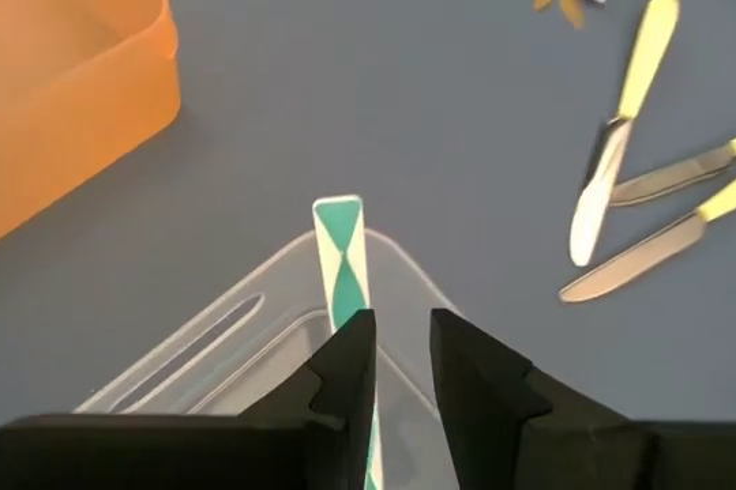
1. Nudging the yellow-handled knife located at x=648, y=52 so it sits nearer the image's vertical centre line means moving it which way, right or left?
(1) left (2) right
(1)
2. Within the frame, could more equal-width items be lined up side by side to the right of the yellow-handled knife located at x=648, y=52 than to its left?
(1) no (2) yes
(1)
